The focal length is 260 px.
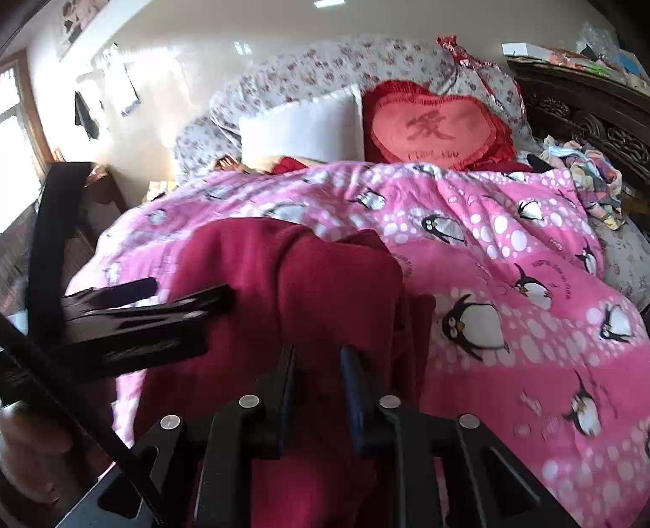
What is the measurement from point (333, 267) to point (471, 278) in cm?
13.1

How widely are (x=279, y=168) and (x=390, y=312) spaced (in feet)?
1.898

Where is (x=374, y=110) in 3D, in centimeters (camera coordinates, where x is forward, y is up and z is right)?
(66.4, 45.2, 14.7)

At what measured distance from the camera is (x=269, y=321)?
5.12 inches

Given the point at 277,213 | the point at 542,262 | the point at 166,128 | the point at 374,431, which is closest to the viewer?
the point at 374,431

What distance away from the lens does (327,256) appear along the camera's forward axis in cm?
14.5

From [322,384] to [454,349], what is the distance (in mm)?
108

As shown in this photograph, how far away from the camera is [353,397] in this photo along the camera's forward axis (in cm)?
7.7

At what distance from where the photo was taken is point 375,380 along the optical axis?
0.281 feet

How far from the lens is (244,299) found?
139mm

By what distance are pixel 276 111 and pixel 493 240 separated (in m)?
0.736

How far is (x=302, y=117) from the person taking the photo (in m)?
0.658

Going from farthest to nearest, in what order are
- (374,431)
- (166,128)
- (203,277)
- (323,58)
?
(166,128), (323,58), (203,277), (374,431)

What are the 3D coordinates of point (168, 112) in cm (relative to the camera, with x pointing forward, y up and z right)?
(105.7, 84.2, -83.1)

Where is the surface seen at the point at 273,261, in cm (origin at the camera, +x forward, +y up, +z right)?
(14.8, 0.2, -2.9)

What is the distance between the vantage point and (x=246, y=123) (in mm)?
763

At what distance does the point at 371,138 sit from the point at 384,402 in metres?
0.738

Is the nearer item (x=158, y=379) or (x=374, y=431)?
(x=374, y=431)

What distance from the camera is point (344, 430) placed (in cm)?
9.5

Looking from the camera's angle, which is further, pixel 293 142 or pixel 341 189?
pixel 293 142

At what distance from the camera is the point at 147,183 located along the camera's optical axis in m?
1.377

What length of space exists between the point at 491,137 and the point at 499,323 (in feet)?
1.898

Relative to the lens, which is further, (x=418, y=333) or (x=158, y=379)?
(x=418, y=333)
